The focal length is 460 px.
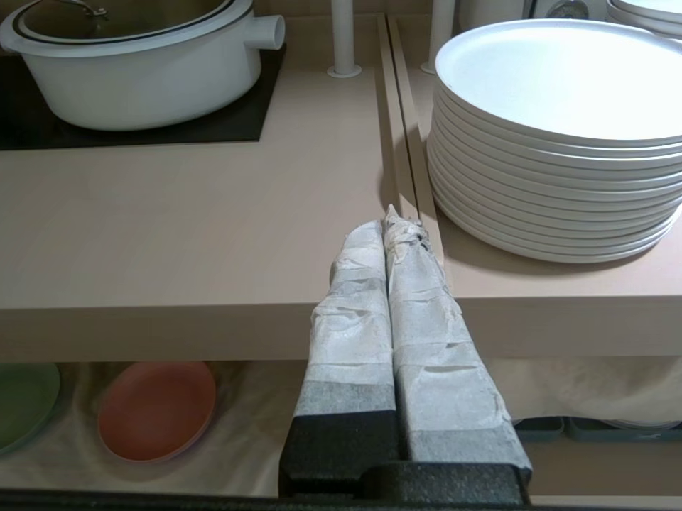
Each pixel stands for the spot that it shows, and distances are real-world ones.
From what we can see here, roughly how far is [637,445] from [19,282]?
89.4 cm

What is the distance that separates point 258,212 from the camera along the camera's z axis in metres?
0.471

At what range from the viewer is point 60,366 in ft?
2.720

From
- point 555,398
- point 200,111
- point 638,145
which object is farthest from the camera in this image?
point 555,398

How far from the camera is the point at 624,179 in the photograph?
0.321 meters

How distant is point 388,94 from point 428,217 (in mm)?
260

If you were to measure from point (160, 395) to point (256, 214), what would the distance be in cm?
47.8

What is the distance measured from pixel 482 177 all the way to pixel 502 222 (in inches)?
1.70

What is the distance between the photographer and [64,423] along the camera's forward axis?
2.495ft

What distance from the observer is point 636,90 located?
35.8cm

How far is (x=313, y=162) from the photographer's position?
21.01 inches

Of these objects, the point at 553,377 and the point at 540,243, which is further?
the point at 553,377

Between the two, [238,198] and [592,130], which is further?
[238,198]

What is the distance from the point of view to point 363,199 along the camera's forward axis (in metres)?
0.478

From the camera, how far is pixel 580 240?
0.366 meters

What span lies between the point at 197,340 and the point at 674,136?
405 mm

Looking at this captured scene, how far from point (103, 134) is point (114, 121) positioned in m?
0.033

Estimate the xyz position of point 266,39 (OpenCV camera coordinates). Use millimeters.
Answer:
(-100, -290, 612)

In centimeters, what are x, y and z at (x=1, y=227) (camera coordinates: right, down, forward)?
(-35.2, -2.9, 47.4)

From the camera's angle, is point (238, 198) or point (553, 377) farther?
point (553, 377)

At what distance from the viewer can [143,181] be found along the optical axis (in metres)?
0.524

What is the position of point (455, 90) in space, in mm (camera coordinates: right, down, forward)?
(92, -134, 368)

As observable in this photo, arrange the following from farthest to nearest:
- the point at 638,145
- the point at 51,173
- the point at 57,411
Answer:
the point at 57,411 → the point at 51,173 → the point at 638,145
